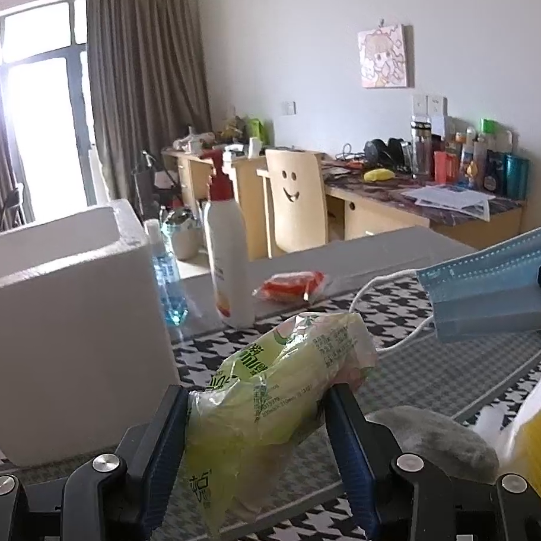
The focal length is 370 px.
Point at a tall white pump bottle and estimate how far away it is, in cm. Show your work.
Position in the image: (234, 266)
Edge pixels: (207, 242), (245, 236)
Apparent span = sqrt((245 - 207)^2 + (242 - 236)^2) = 38 px
Physical span: about 4.1 cm
Distance from the camera = focal length * physical span / apparent span = 370 * 4.1 / 38 = 39.9 cm
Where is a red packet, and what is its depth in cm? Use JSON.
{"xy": [293, 285], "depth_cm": 45.7}
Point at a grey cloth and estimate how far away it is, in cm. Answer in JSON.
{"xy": [438, 444], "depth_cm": 21.5}
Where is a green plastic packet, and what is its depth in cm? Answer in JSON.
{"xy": [272, 408], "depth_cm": 10.4}
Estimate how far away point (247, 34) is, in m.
2.279
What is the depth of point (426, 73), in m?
1.164
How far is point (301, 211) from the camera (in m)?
1.262
